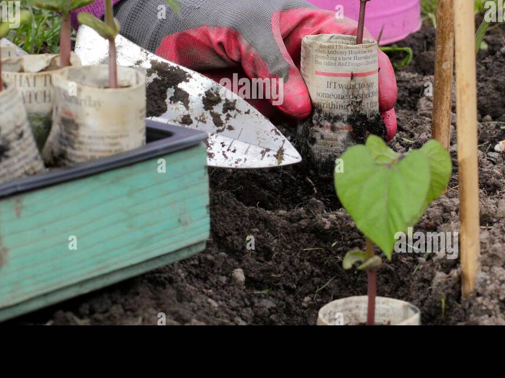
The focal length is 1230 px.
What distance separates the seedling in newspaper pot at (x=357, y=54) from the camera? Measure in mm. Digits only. 755
